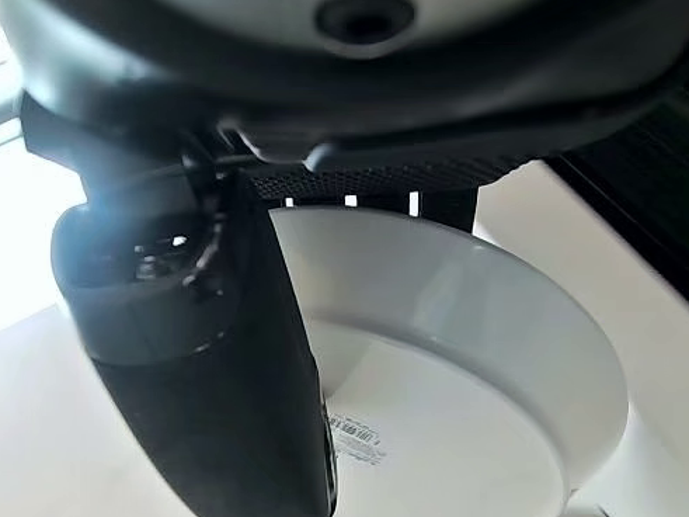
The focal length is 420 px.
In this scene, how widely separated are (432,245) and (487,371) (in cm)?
3.7

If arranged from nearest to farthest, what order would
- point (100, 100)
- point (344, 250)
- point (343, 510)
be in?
point (100, 100) < point (344, 250) < point (343, 510)

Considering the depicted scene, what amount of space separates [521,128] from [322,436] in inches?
2.34

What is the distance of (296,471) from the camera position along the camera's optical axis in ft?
0.231

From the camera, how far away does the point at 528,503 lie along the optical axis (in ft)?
0.462

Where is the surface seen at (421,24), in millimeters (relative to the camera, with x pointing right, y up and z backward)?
(7, 22, -43)

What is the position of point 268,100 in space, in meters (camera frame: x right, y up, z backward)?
(-0.008, 0.017, -0.047)

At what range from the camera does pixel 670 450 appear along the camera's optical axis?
114mm

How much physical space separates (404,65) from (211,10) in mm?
19

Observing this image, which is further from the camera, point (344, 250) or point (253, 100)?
point (344, 250)

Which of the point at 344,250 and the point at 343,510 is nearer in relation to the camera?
the point at 344,250

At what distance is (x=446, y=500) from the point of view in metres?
0.157

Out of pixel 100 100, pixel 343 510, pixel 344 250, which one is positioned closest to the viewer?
pixel 100 100

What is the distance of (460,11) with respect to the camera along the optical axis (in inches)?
1.66

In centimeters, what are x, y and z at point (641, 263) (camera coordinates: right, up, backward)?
(9.6, -0.2, -14.2)

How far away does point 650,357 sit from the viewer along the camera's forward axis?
12.5cm

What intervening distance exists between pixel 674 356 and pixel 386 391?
0.274ft

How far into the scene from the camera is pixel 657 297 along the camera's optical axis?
134 millimetres

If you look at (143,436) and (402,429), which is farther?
(402,429)

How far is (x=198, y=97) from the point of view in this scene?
1.80 inches

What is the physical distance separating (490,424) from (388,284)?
53 millimetres

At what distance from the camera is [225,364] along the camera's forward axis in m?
0.056
